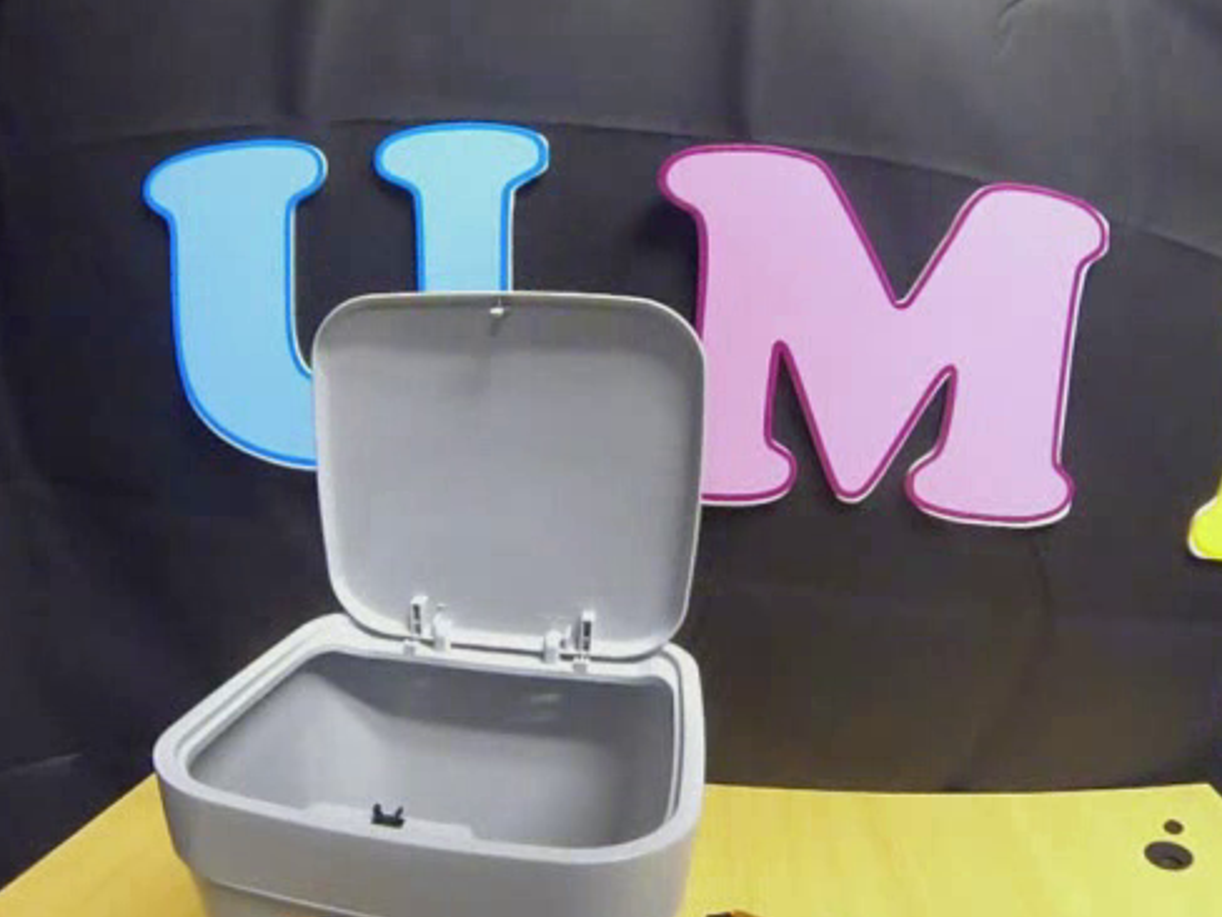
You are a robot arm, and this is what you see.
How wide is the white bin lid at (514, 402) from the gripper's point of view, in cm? 19.4 centimeters.
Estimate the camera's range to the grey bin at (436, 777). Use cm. 47.4 centimeters.
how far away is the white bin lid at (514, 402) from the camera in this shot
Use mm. 375 millimeters.
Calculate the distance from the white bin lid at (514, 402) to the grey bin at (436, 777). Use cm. 26.2 centimeters.
